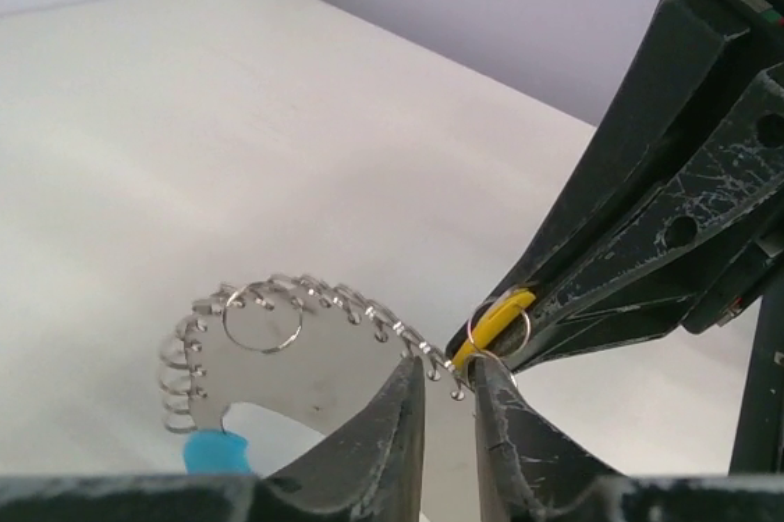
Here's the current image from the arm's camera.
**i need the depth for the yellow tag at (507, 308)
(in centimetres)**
17.6 cm

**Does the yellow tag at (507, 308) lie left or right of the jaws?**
Right

